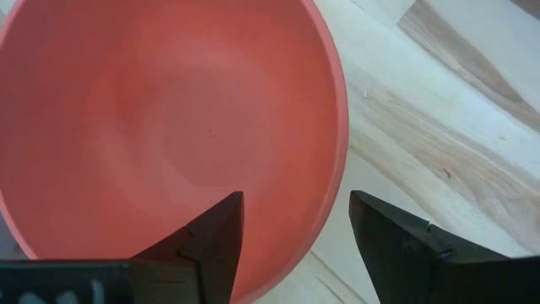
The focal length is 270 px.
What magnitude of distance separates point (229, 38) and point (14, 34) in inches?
3.48

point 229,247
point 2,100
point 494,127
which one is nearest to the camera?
point 229,247

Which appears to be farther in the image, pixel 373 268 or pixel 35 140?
pixel 35 140

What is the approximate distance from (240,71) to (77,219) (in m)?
0.111

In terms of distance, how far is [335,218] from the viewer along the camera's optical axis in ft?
0.516

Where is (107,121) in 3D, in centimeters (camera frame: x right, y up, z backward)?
(-9.1, 1.8, -15.1)

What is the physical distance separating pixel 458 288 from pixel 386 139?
0.106 metres

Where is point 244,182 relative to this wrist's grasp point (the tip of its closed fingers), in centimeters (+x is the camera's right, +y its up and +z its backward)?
(-2.5, 0.2, -4.4)

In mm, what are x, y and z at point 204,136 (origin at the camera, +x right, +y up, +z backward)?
(-38, 10, -159)

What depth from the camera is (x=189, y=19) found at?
0.453 ft

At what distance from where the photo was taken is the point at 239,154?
15.4 centimetres

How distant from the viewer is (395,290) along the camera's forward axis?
0.075 m

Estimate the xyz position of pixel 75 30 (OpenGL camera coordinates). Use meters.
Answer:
(-0.090, 0.057, -0.125)

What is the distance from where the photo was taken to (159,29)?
141 mm

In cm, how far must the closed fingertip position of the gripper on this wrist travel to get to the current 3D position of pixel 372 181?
6.3

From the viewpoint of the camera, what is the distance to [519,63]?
0.445 feet

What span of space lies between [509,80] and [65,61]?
219 mm

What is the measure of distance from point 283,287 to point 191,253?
0.404ft

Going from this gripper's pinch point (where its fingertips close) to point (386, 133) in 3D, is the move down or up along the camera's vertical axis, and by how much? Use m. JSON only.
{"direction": "up", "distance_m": 0.029}

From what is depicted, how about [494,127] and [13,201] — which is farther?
[494,127]

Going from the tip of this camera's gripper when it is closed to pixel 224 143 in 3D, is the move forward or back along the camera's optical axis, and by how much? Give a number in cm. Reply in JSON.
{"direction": "forward", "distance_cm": 4.7}

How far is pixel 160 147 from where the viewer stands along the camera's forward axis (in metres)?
0.161

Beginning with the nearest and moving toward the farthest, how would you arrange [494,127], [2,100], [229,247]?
[229,247] → [2,100] → [494,127]

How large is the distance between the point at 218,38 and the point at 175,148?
0.217 ft

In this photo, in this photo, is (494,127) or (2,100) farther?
(494,127)

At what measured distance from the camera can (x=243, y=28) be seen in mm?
134

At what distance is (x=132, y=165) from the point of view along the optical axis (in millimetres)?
155
